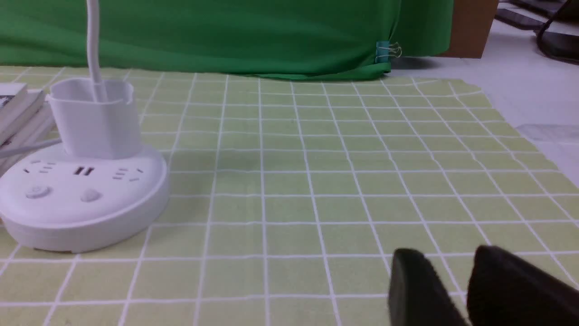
point column 204, row 155 depth from viewpoint: 43.9 centimetres
point column 91, row 59 depth from viewpoint: 34.4 centimetres
point column 116, row 17 depth from viewpoint: 58.4 centimetres
